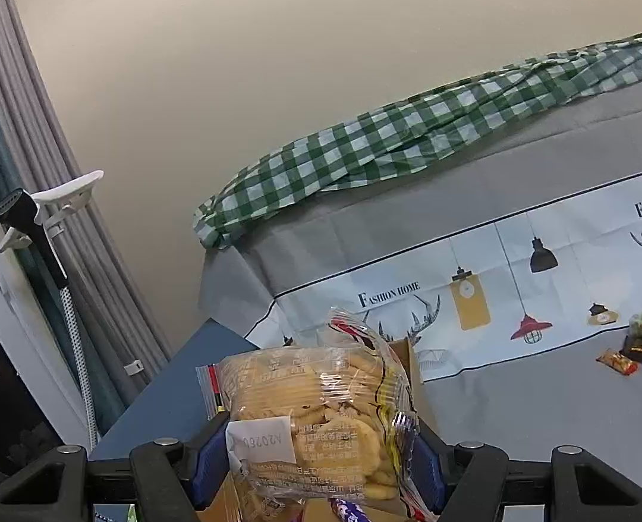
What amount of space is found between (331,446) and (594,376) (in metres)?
0.607

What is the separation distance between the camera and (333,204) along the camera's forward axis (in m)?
0.920

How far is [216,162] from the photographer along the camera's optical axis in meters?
1.127

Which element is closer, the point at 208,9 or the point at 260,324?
the point at 260,324

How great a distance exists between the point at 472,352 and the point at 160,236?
2.983 feet

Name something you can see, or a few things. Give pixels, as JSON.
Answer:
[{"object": "box", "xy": [406, 358]}]

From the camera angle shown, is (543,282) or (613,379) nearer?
(613,379)

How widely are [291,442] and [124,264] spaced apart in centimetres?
132.3

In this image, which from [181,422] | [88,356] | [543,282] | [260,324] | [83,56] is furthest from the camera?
[83,56]

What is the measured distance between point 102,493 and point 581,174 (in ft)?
3.030

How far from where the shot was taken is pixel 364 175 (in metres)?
0.880

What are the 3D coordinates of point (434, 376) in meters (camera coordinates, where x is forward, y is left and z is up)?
(0.737, -0.198, -0.197)

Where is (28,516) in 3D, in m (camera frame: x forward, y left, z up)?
(0.052, 0.049, -0.040)

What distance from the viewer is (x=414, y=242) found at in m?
0.888

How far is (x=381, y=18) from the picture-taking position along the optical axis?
0.945 meters

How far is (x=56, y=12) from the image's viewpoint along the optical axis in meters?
1.083

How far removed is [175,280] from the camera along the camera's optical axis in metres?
1.267

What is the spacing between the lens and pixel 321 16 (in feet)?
3.193
